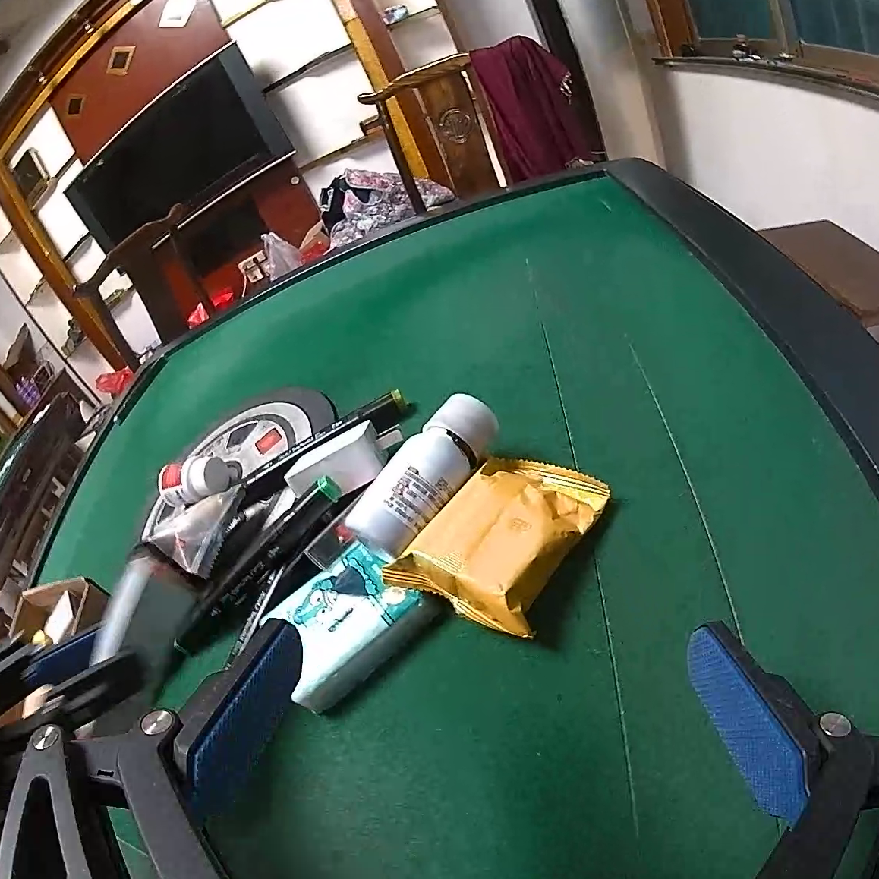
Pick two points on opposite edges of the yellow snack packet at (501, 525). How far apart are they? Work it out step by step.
Physical span ≈ 7.5 cm
Opposite edges: (454, 608), (539, 462)
Span in the image = √((539 - 454)² + (608 - 462)²) = 169 px
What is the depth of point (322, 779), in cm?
16.4
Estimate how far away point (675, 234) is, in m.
0.346
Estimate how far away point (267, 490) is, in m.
0.288
